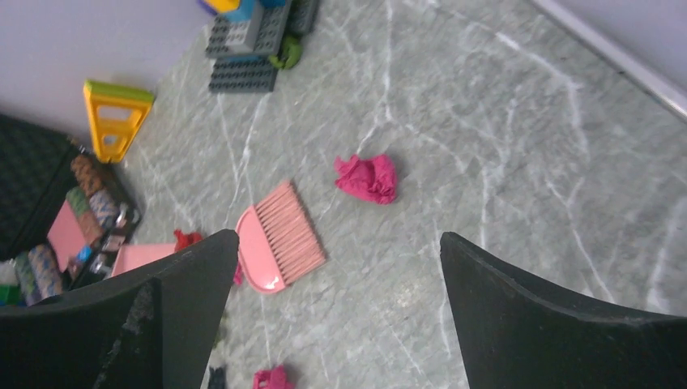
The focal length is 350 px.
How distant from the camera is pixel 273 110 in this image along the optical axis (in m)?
0.492

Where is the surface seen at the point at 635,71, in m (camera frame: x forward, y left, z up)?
(0.304, -0.250, 0.106)

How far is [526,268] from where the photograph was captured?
316mm

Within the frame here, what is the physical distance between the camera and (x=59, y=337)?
0.060m

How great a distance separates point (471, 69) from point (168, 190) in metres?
0.484

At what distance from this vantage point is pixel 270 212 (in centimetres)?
45.5

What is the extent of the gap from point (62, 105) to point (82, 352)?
71.3cm

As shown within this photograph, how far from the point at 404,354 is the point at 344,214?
0.162m

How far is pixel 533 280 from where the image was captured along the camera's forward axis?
0.092m

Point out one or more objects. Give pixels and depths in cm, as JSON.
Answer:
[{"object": "brush", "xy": [279, 237], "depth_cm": 43.9}]

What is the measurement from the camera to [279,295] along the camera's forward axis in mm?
433

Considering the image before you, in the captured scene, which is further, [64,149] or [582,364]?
[64,149]

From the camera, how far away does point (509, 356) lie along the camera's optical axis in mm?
83

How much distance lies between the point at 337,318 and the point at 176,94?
0.473 m

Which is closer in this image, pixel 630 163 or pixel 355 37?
pixel 630 163

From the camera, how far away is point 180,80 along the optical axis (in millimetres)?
607

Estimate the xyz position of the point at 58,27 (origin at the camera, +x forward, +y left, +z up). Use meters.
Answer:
(0.505, 0.423, 0.241)

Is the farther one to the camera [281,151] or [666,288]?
[281,151]
